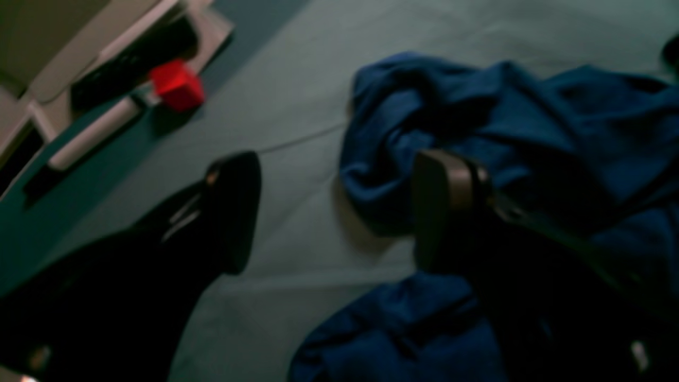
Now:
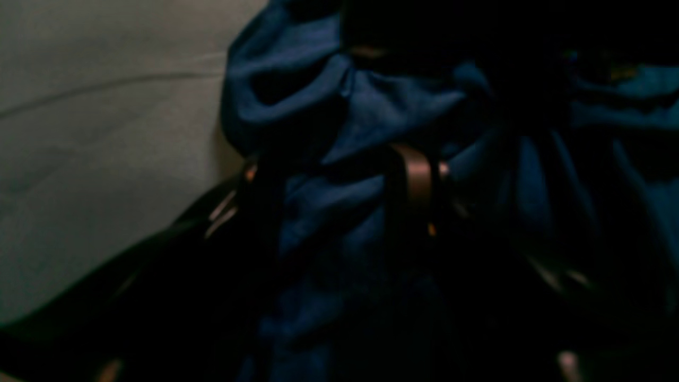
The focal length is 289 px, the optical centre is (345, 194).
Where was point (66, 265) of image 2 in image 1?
[358, 219]
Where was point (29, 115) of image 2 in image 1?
[323, 144]
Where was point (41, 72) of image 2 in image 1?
[322, 119]
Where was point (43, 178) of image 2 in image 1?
[338, 176]
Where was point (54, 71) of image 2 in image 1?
[328, 117]
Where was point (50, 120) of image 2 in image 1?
[333, 145]
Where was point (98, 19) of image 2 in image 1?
[341, 81]
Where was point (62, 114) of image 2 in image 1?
[338, 141]
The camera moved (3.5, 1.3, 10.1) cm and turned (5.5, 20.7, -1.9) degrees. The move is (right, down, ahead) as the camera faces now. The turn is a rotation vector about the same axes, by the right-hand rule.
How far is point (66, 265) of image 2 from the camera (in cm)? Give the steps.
In image 1: (358, 219)
Lens distortion: small
With the camera's turn undone = (358, 219) rotated by (-5.5, -20.7, 1.9) degrees = (248, 248)
Disparity in x = 248 − 66 = 182 px
Pixels from centre = 248 − 345 = -97 px
Depth = (focal length × move right − pixels from centre × move ahead) / disparity = (289 × 3.5 − (-97) × 10.1) / 182 = (1011.5 − (-979.7)) / 182 = 1991.2 / 182 = 10.9 cm
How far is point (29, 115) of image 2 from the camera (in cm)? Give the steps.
In image 1: (323, 144)
Lens distortion: too large to triangulate
Depth by eye ≈ 12.3 cm
